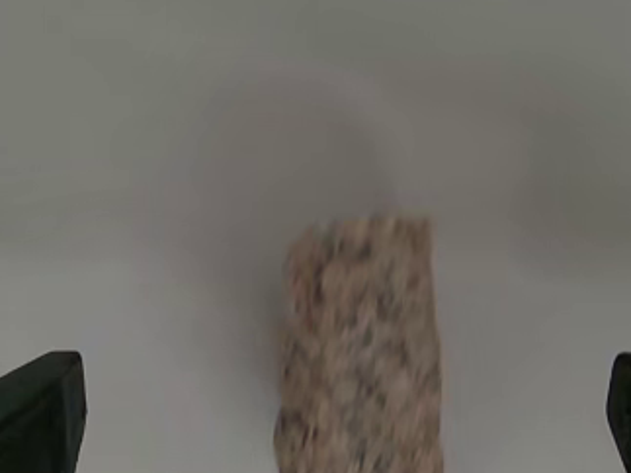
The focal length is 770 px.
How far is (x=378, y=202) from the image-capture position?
14.4cm

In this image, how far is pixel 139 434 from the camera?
14.1cm

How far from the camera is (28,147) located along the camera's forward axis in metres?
0.138

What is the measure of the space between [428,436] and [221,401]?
0.049 meters

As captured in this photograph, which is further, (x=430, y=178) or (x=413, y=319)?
(x=430, y=178)

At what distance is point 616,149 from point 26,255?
0.366 ft

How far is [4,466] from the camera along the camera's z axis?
0.080 metres

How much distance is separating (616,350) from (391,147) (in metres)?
0.058

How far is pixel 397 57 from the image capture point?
144 mm

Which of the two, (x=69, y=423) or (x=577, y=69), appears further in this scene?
(x=577, y=69)

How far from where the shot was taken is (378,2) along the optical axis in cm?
14.3

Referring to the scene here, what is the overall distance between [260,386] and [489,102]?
0.068 m

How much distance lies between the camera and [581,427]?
0.487ft

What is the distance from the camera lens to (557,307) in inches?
5.80

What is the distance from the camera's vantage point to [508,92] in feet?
0.478

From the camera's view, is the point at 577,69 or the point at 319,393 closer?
the point at 319,393

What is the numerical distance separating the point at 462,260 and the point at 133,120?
0.066m

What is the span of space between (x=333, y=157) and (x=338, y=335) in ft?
0.181

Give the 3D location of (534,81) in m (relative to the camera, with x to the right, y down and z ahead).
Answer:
(0.040, -0.029, 0.146)

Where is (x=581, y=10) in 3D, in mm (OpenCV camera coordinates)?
(49, -42, 146)

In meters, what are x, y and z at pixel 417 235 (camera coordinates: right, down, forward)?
(0.013, 0.000, 0.101)
